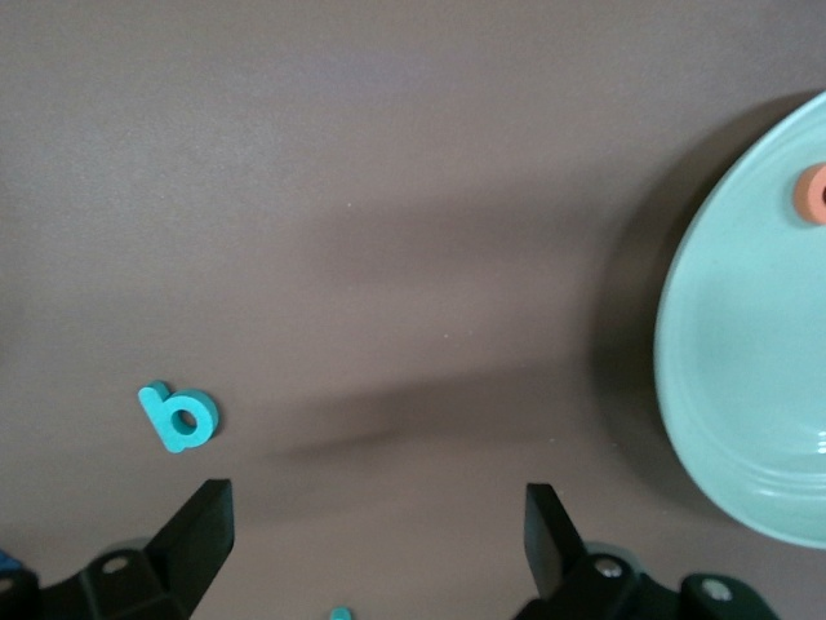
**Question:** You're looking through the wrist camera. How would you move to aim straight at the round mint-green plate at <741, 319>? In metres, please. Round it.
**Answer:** right: 0.15 m, up: 0.05 m

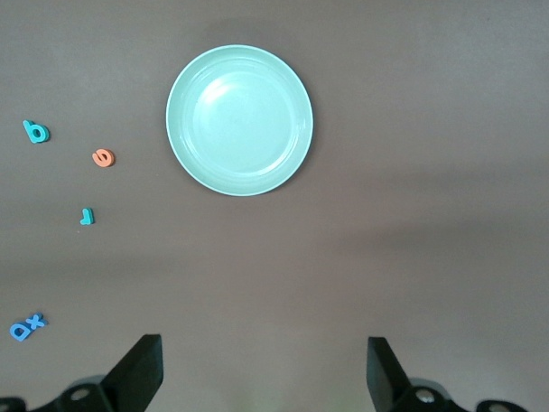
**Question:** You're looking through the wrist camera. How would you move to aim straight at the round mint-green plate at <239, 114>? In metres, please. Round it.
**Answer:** left: 0.06 m, up: 0.17 m

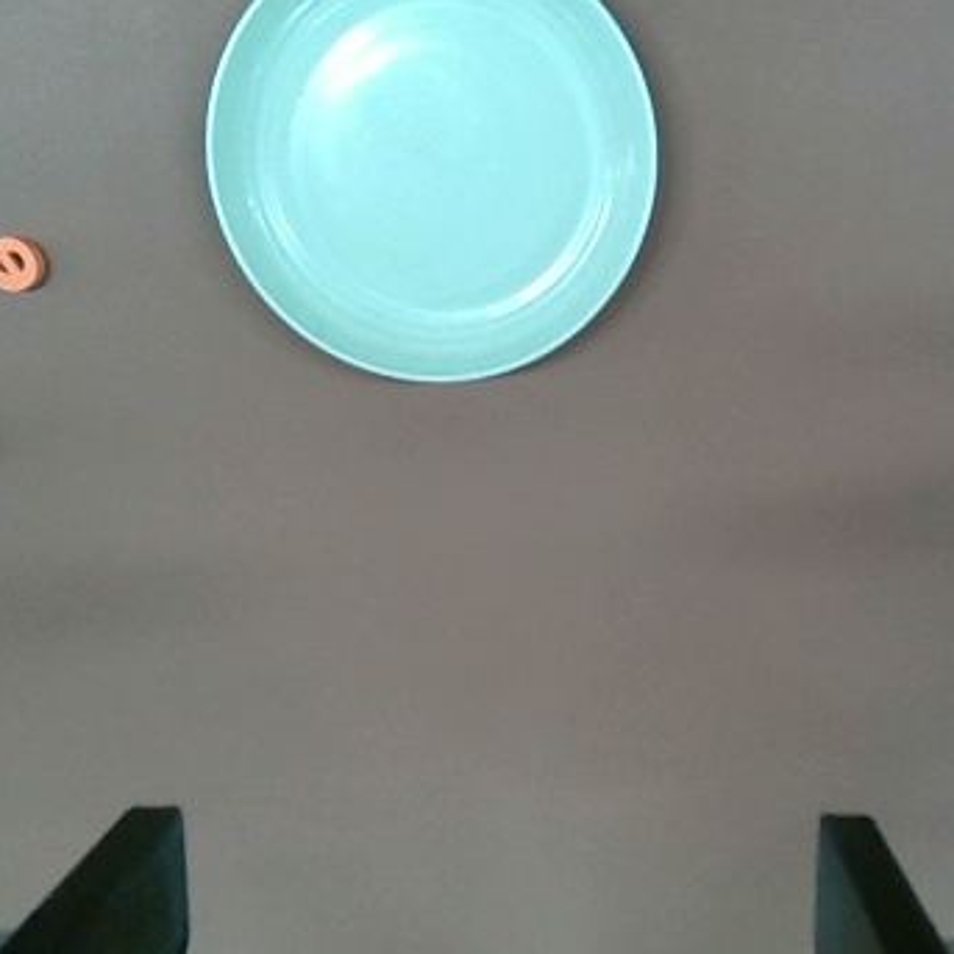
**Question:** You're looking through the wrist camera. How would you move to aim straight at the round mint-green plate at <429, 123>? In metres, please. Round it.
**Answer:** left: 0.06 m, up: 0.17 m

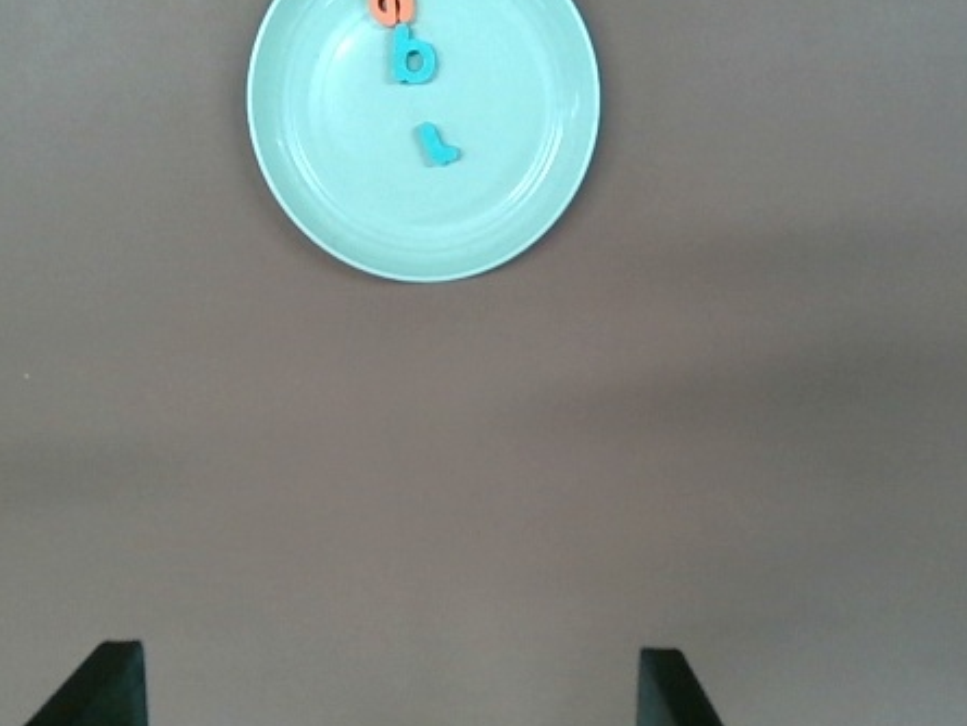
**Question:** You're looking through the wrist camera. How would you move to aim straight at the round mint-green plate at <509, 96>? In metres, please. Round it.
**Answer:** right: 0.05 m, up: 0.17 m

